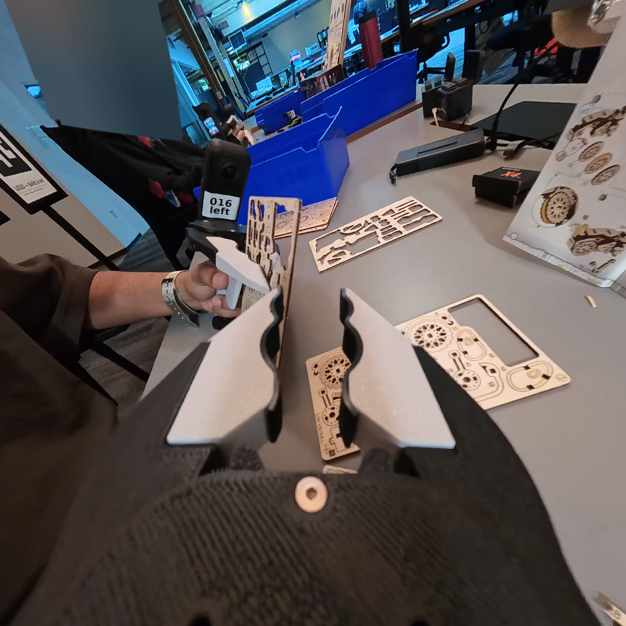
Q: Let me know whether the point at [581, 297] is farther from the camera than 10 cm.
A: Yes.
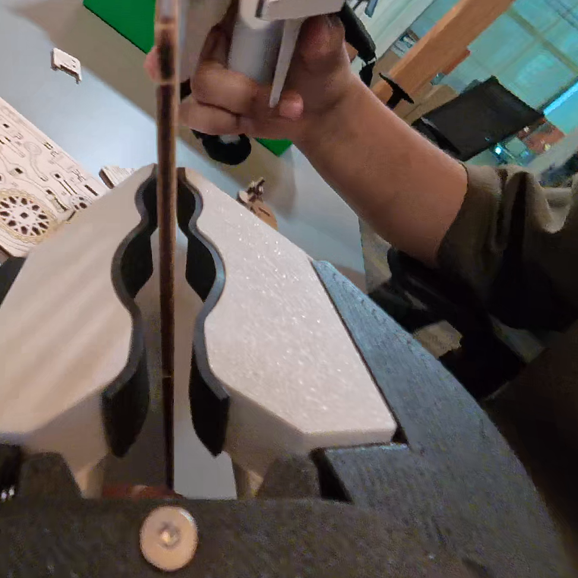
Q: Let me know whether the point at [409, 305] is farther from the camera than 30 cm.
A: Yes.
